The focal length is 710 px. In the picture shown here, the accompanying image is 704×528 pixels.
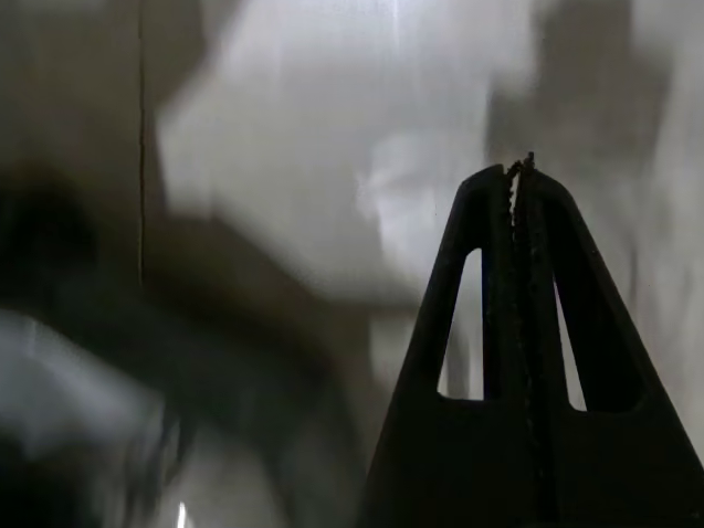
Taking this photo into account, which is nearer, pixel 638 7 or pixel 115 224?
pixel 638 7

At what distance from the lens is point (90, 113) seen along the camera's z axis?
23.31 inches

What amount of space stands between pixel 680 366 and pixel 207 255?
0.416m

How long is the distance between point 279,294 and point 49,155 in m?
0.218

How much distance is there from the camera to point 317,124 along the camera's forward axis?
22.28 inches

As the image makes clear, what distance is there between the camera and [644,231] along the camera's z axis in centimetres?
54.5

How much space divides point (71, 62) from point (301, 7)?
19.1 centimetres

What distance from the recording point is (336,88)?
55.1 cm

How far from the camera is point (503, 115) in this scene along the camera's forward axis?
1.742ft

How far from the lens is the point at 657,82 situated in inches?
19.63

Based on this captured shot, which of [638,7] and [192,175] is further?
[192,175]

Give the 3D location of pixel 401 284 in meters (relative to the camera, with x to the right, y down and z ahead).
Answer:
(0.044, 0.016, 0.603)

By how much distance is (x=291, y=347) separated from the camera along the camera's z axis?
0.642m

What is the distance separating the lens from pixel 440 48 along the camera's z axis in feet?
1.709

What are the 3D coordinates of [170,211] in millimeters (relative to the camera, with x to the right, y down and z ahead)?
(-147, -45, 609)

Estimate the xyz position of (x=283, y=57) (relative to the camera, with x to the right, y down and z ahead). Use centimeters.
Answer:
(-5.0, -15.7, 54.2)

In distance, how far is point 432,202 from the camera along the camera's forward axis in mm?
570

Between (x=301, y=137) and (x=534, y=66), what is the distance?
0.191 metres

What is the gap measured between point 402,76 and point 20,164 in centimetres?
32.7

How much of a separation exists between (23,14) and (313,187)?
25.5 cm
